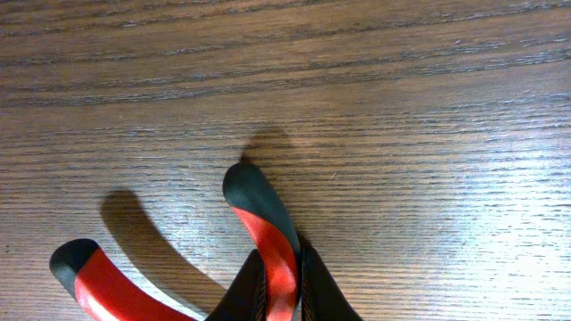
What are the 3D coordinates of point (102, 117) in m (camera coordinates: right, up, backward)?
(-0.056, 0.013, -0.087)

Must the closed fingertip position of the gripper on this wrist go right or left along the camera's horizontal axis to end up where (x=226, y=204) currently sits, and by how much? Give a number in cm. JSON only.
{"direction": "left", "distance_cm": 1.8}

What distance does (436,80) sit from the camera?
0.073m

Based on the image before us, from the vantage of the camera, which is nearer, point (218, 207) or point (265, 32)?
point (265, 32)

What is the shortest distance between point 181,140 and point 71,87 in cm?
3.5

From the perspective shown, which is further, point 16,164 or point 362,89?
point 16,164

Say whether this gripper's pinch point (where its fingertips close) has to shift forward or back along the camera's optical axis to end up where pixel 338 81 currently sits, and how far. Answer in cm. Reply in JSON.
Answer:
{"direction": "back", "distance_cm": 1.9}

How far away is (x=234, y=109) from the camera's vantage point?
8.1 centimetres

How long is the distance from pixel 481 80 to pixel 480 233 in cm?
4.6

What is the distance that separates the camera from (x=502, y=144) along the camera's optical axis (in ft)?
0.252

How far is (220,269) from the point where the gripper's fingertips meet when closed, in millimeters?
24

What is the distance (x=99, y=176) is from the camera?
0.094 meters

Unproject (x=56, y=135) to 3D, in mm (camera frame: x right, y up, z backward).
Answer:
(-73, 8, -91)

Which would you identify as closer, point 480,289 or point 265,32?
point 265,32

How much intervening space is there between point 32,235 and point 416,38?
14.4cm

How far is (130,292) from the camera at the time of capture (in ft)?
0.314

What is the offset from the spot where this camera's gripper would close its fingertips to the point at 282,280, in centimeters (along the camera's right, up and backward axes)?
(0.0, -0.1, 1.1)

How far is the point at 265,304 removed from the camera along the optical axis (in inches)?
3.27

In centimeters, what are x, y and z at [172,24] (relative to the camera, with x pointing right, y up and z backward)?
(-3.0, 3.6, -7.5)

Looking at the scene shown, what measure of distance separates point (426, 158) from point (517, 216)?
33 millimetres

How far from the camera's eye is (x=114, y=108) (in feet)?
0.280

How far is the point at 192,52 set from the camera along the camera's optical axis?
0.077m

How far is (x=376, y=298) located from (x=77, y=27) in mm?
124

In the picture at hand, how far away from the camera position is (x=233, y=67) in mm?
77
